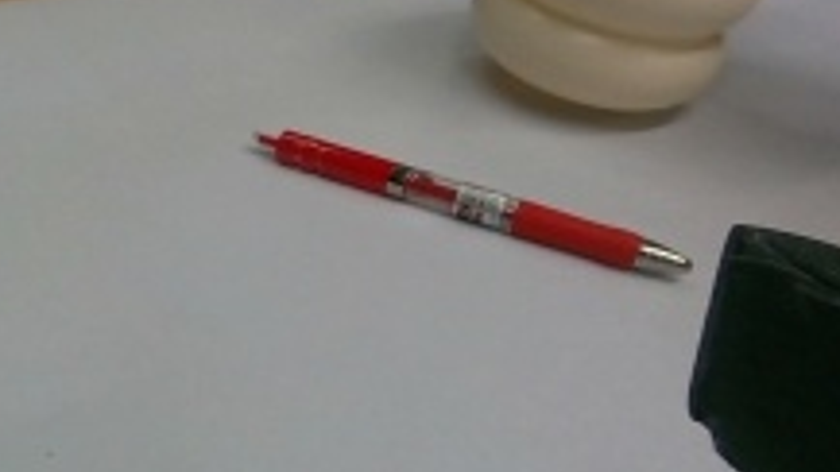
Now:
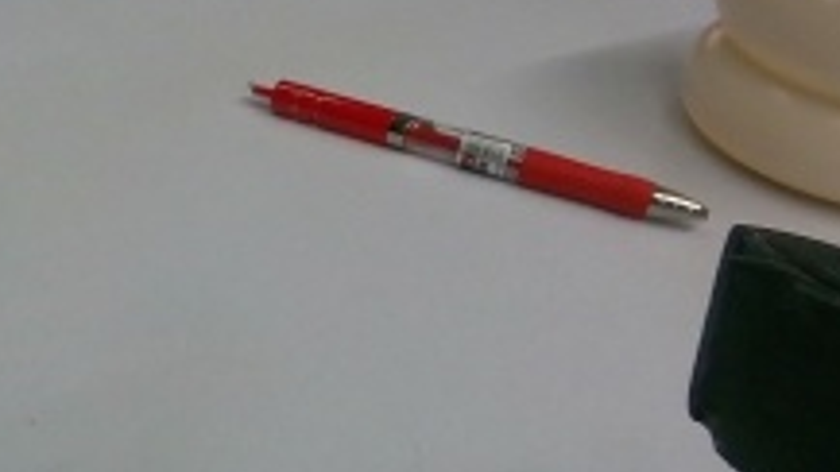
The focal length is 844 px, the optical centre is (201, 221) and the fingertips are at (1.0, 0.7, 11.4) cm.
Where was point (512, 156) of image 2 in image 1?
[506, 208]
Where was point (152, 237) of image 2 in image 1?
[159, 279]
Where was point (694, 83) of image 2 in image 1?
[684, 146]
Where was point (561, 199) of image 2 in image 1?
[552, 249]
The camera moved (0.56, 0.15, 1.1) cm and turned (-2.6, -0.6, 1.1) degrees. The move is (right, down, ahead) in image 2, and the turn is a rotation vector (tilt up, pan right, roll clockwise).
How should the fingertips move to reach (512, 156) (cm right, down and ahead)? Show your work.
In image 1: (506, 208)
Lens distortion: small
Without the rotation = (506, 208) rotated by (2.6, 0.6, -1.1) degrees = (516, 164)
Disparity in y = 164 - 156 = 8 px, too small to triangulate
Estimated depth ~ 26.5 cm
Right of the camera = (x - centre x) * depth / focal length = (512 - 201) * 26.5 / 844 = 9.8 cm
Down from the camera = (y - centre y) * depth / focal length = (156 - 221) * 26.5 / 844 = -2.0 cm
From the fingertips = (right, down, depth) - fingertips = (9.8, -2.0, 26.5) - (1.0, 0.7, 11.4) = (8.8, -2.7, 15.1) cm
Between the fingers? no
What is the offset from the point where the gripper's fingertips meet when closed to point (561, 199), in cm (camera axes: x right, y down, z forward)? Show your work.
In image 1: (552, 249)
Lens distortion: small
Without the rotation = (552, 249) rotated by (2.6, 0.6, -1.1) degrees = (562, 204)
Disparity in y = 204 - 199 = 5 px, too small to triangulate
Estimated depth ~ 26.3 cm
Right of the camera = (x - centre x) * depth / focal length = (561 - 201) * 26.3 / 844 = 11.2 cm
Down from the camera = (y - centre y) * depth / focal length = (199 - 221) * 26.3 / 844 = -0.7 cm
From the fingertips = (right, down, depth) - fingertips = (11.2, -0.7, 26.3) - (1.0, 0.7, 11.4) = (10.2, -1.4, 14.9) cm
Between the fingers? no
